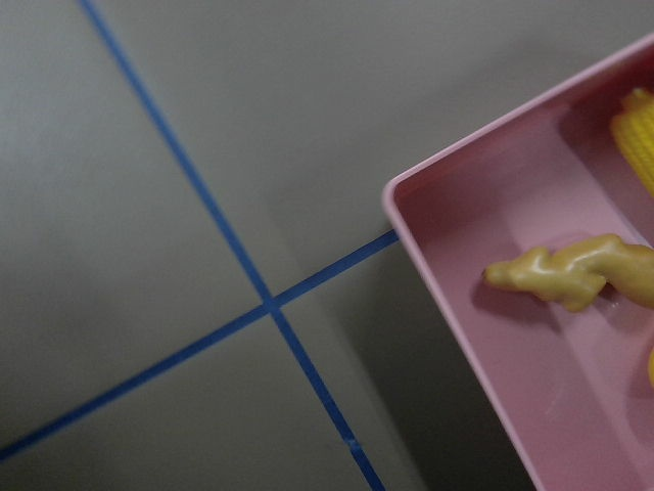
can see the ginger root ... Yes
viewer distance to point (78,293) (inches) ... 16.1
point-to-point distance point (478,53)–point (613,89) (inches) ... 4.1
